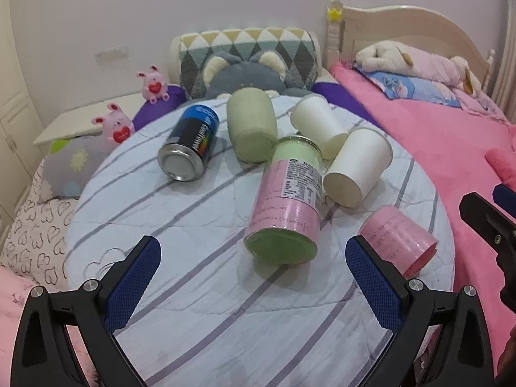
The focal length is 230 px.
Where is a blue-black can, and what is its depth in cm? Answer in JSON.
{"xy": [191, 145], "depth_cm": 26.7}
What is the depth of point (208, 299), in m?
0.178
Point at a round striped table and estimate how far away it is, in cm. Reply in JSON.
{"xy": [191, 297], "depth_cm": 17.9}
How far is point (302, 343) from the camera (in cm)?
14.5
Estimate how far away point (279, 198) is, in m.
0.187
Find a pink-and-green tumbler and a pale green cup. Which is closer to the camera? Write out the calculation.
Pink-and-green tumbler: pixel (286, 203), depth: about 18.3 cm
Pale green cup: pixel (251, 123), depth: about 29.2 cm
Compare the depths: 18.3 < 29.2
Closer to the camera: pink-and-green tumbler
